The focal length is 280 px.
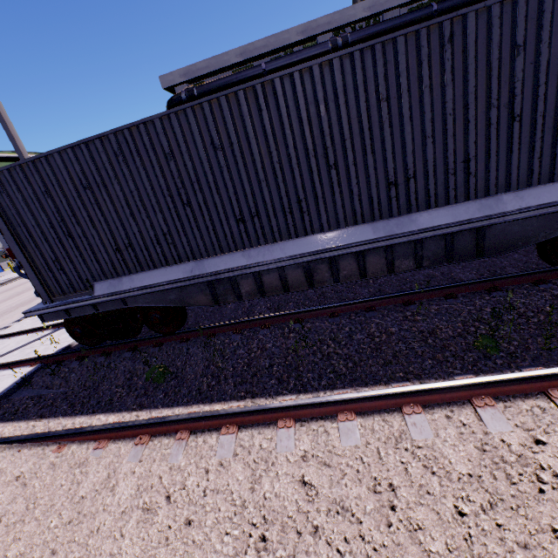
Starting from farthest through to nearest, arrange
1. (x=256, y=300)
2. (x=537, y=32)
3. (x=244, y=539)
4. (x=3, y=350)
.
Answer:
(x=3, y=350), (x=256, y=300), (x=537, y=32), (x=244, y=539)

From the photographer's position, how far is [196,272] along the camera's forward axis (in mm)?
5117

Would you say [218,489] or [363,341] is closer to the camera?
[218,489]

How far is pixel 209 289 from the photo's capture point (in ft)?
17.4

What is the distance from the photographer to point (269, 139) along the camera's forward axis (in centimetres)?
428

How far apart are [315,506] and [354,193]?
4.01 metres

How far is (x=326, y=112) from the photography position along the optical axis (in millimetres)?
4062

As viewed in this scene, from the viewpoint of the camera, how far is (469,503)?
2271mm

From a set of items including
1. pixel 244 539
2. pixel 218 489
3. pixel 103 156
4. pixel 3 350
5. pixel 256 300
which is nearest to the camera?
pixel 244 539

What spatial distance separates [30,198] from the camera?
5.14 m

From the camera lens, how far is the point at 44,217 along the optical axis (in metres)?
5.23

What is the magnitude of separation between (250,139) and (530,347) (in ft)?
15.9

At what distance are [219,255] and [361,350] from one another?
9.65 ft

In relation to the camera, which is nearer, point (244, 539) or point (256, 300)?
point (244, 539)

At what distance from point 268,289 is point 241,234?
1.12m

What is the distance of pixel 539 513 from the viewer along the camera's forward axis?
2115 millimetres

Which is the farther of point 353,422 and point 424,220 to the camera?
point 424,220

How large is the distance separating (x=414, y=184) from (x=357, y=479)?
397 cm

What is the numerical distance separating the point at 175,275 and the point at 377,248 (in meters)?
3.65

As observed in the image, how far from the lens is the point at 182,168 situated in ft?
15.2

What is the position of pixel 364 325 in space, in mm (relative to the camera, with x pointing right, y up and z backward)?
(1508, -827, -4949)

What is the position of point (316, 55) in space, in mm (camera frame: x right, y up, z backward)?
(2302, 13576, -16938)

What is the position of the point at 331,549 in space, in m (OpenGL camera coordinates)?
(0.42, -2.15, -2.22)
